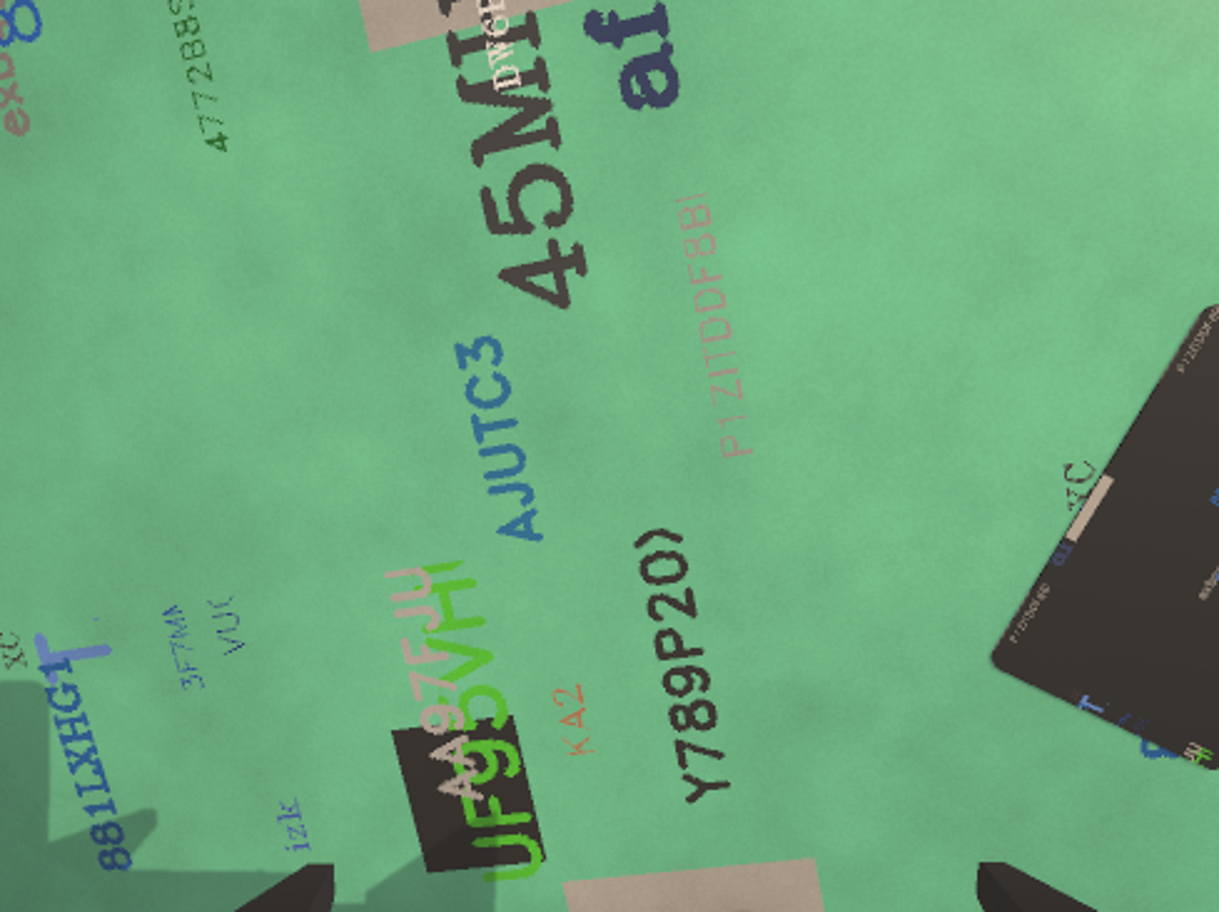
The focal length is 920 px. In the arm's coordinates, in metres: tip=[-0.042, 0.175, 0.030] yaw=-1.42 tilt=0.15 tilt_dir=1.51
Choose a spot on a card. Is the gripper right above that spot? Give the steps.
Card: at (1210, 541)
Going straight down, the gripper lands at: (680, 563)
Gap right in the picture ≈ 0.107 m
Gap up in the picture ≈ 0.010 m
Picture right, in the arm's axes = (cos(yaw), sin(yaw)) = (cos(-1.42), sin(-1.42)) = (0.150, -0.989)
Picture up, in the arm's axes = (-sin(yaw), cos(yaw)) = (0.989, 0.150)
Move = gap right · picture right + gap up · picture up = 0.107 · (0.150, -0.989) + 0.010 · (0.989, 0.150) = (0.026, -0.104) m
Goal = tip + move = (-0.042, 0.175) + (0.026, -0.104) = (-0.016, 0.071) m
Length of the move = √(0.026² + (-0.104)²) = 0.107 m
Lined up (within 0.02 m)? 0.107 ≥ 0.02, so no
